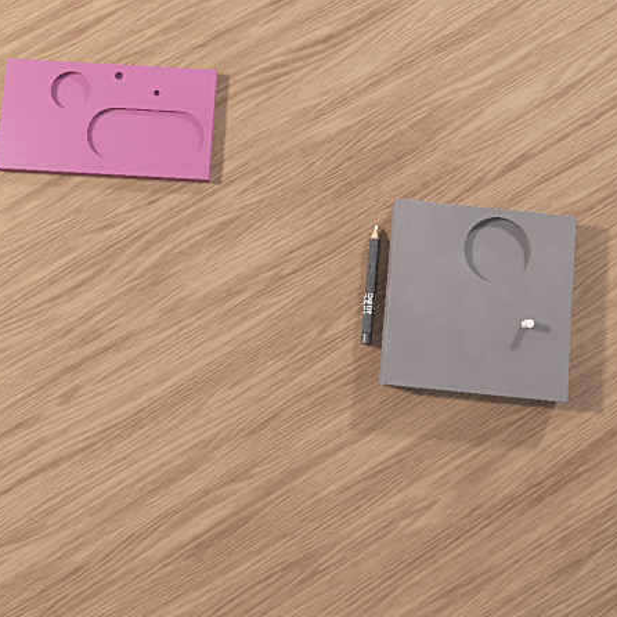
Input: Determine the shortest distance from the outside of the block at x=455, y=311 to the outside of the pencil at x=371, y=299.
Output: Around 8 millimeters.
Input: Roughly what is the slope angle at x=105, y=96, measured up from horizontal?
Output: Around 0°.
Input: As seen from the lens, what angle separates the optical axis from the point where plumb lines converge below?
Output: Around 6°.
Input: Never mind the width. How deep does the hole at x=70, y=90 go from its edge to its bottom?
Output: Around 4 millimeters.
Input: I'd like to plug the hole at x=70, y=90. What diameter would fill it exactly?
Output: Around 32 millimeters.
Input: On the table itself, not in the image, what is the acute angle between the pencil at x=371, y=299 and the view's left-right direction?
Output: Around 84°.
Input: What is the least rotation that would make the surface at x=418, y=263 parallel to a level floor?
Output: Around 0°.
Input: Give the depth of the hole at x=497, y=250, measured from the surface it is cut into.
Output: Around 5 millimeters.
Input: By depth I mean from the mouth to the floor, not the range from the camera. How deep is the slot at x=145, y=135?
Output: Around 3 millimeters.
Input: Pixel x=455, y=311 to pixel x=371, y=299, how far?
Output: Around 64 millimeters.
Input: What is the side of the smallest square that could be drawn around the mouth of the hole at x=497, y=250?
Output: Around 51 millimeters.
